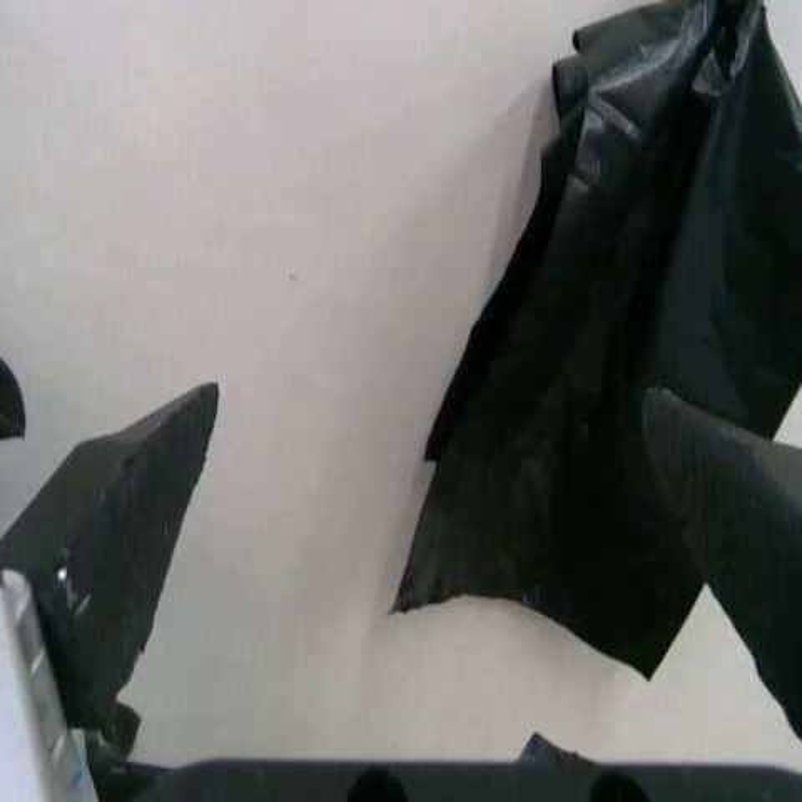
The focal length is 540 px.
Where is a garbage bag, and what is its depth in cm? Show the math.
Location: (685, 259)
Endpoints: (501, 279), (801, 380)
Span in the image = √((801 − 501)² + (380 − 279)²) = 317 px
Physical span ≈ 26.5 cm
Depth = focal length × physical span / span in the image = 540 × 26.5 / 317 = 45.1 cm
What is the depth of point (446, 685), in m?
0.61
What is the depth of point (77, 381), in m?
0.46
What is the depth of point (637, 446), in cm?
48.2
